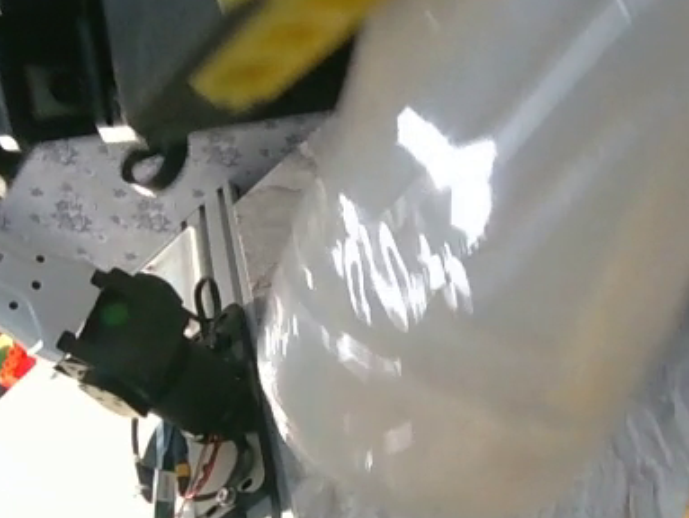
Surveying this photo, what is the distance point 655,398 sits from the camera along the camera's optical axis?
342 millimetres

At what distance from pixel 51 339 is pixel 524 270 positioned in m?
0.41

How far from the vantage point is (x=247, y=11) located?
0.08 m

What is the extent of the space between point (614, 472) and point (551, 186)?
0.30 meters

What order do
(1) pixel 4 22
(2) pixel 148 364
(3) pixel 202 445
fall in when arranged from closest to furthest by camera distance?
(1) pixel 4 22, (2) pixel 148 364, (3) pixel 202 445

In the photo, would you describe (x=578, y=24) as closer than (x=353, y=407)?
Yes

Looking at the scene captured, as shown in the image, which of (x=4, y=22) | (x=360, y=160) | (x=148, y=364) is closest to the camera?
(x=360, y=160)

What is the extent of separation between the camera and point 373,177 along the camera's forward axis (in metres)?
0.09

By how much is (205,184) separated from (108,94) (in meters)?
0.69

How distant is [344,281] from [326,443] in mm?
24

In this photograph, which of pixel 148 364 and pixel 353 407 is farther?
pixel 148 364

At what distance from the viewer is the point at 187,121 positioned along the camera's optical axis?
4.27 inches

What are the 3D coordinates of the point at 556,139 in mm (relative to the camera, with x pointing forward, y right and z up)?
(74, 22, 13)

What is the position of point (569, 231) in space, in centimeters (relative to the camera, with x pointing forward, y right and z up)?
(7.7, 2.5, 0.3)

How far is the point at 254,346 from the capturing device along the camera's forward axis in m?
0.59

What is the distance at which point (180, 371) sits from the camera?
50.1 centimetres

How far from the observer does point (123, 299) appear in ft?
1.53

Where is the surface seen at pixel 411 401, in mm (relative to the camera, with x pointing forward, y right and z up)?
(89, 8, -18)

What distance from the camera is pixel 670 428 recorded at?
12.96 inches

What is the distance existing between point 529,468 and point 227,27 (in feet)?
0.22

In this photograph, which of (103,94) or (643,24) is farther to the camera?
(103,94)

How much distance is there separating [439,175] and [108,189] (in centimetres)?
74.3

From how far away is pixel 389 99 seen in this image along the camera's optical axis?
0.287ft
